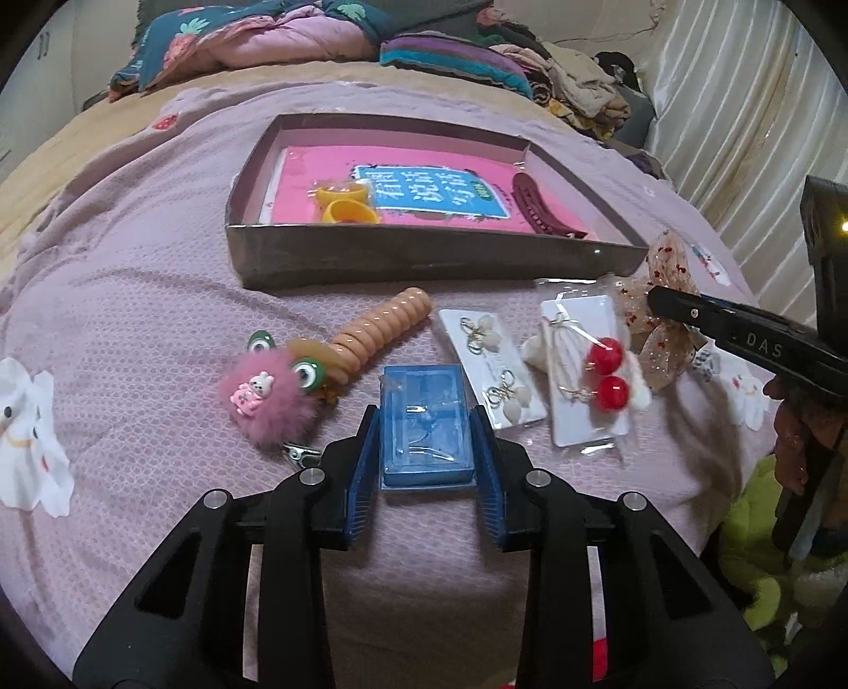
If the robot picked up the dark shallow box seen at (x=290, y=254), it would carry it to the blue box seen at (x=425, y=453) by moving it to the right in the frame.
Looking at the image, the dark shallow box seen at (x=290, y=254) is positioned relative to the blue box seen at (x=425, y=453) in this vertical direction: up.
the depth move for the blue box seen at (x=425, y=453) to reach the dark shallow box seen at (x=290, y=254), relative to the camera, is farther
